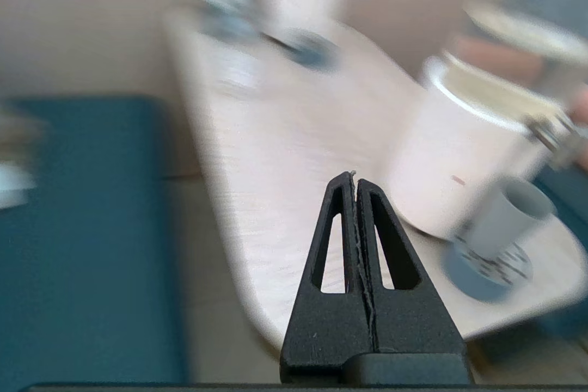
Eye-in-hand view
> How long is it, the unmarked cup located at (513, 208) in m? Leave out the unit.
0.130
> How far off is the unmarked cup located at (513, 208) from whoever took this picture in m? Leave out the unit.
0.467
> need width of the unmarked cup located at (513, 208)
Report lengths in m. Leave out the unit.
0.069
